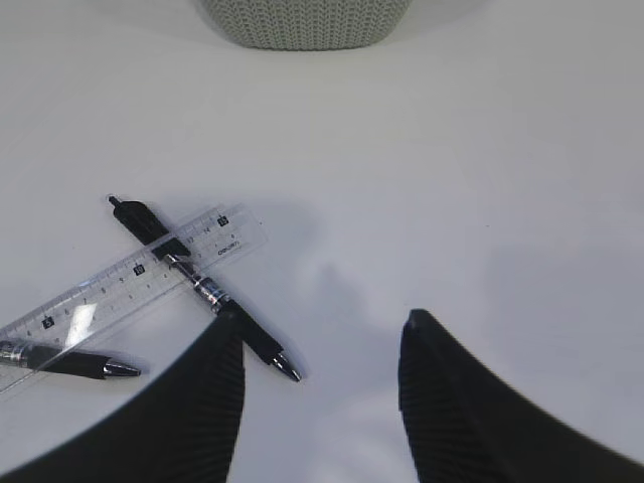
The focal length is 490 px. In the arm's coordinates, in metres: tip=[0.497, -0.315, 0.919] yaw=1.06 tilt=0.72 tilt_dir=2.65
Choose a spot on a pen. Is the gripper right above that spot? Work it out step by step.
Pen: at (16, 352)
Going straight down, the gripper lands at: (319, 348)
Error right in the image ≈ -0.149 m
Error up in the image ≈ -0.001 m
Image right, in the arm's axes = (cos(yaw), sin(yaw)) = (cos(1.06), sin(1.06)) = (0.489, 0.872)
Image up, in the arm's axes = (-sin(yaw), cos(yaw)) = (-0.872, 0.489)
Move = error right * image right + error up * image up = -0.149 * (0.489, 0.872) + (-0.001) * (-0.872, 0.489) = (-0.072, -0.130) m
Goal = tip + move = (0.497, -0.315) + (-0.072, -0.130) = (0.425, -0.445) m
Length of the move = sqrt((-0.072)^2 + (-0.130)^2) = 0.149 m
Lined up (within 0.02 m)? 0.149 >= 0.02, so no
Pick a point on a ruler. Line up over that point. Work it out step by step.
Ruler: at (222, 233)
Going straight down, the gripper lands at: (319, 348)
Error right in the image ≈ -0.051 m
Error up in the image ≈ 0.061 m
Image right, in the arm's axes = (cos(yaw), sin(yaw)) = (cos(1.06), sin(1.06)) = (0.489, 0.872)
Image up, in the arm's axes = (-sin(yaw), cos(yaw)) = (-0.872, 0.489)
Move = error right * image right + error up * image up = -0.051 * (0.489, 0.872) + 0.061 * (-0.872, 0.489) = (-0.078, -0.015) m
Goal = tip + move = (0.497, -0.315) + (-0.078, -0.015) = (0.419, -0.330) m
Length of the move = sqrt((-0.078)^2 + (-0.015)^2) = 0.079 m
Lined up before the move (within 0.02 m)? 0.079 >= 0.02, so no
